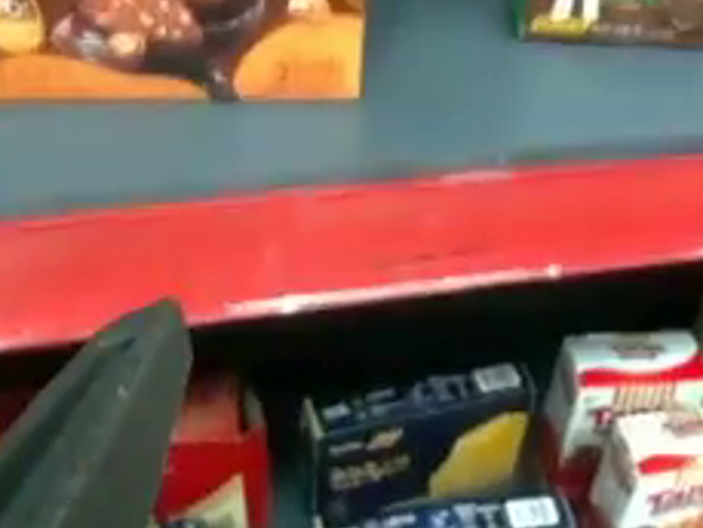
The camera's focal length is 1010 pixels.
What is the Euclidean distance between the spot at (551, 480) and the spot at (13, 296)?
[a] 27.2 centimeters [b] 78.5 centimeters [c] 46.2 centimeters [d] 16.0 centimeters
[c]
Could you tell me how far apart the spot at (351, 415) and the spot at (643, 198) really are?
[a] 57.4 centimeters [b] 102.8 centimeters [c] 32.1 centimeters [d] 183.8 centimeters
[c]
how far away is the spot at (151, 213) from the camera in this shot
[a] 17.2 centimeters [b] 33.9 centimeters
[b]
which one is more distant the spot at (262, 96) or the spot at (210, 511)
[a] the spot at (262, 96) [b] the spot at (210, 511)
[b]
Report the point-to-point distance between the spot at (151, 213) and the spot at (210, 511).
[a] 37.4 centimeters [b] 17.3 centimeters
[a]
Say the depth of the spot at (643, 198).
[a] 71.0 centimeters [b] 36.8 centimeters
[b]
